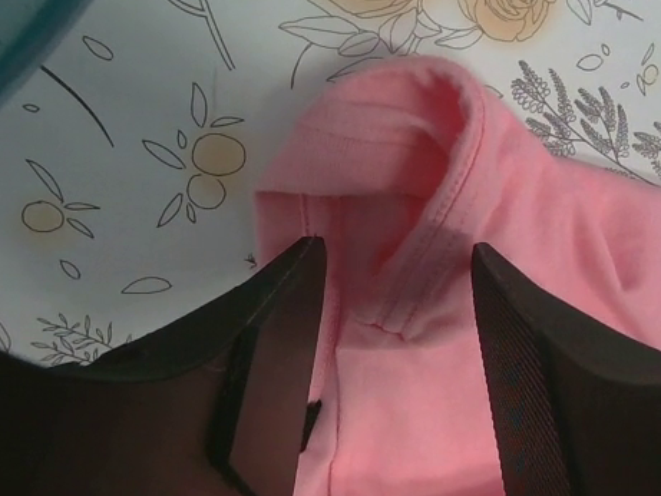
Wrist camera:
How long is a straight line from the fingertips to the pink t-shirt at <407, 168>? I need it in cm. 2.4
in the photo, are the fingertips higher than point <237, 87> no
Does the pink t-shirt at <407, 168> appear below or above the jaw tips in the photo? above
